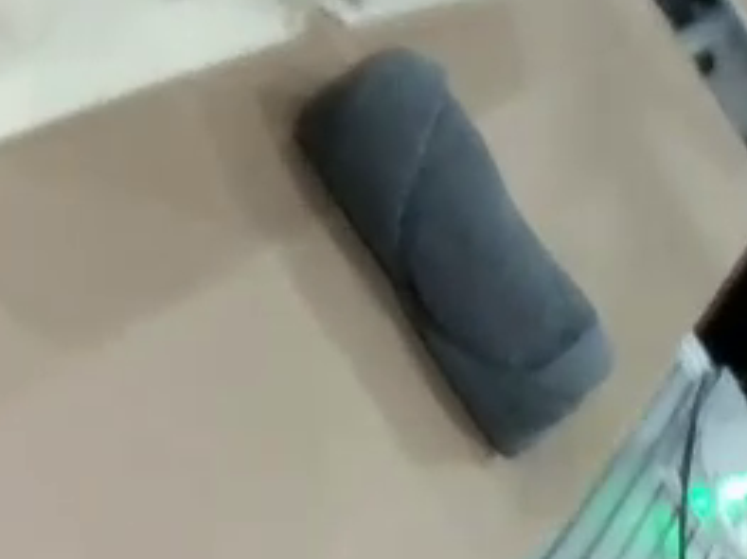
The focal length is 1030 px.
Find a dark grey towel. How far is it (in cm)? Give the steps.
Position in the image: (509, 330)
Edges: (349, 74), (564, 415)
Apparent size = √((564 − 349)² + (415 − 74)²) = 403 px
Actual size ≈ 20.3 cm
Depth = focal length × actual size ÷ apparent size = 1030 × 20.3 ÷ 403 = 51.9 cm
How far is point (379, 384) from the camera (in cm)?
51.0
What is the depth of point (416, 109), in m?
0.501
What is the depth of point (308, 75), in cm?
55.7
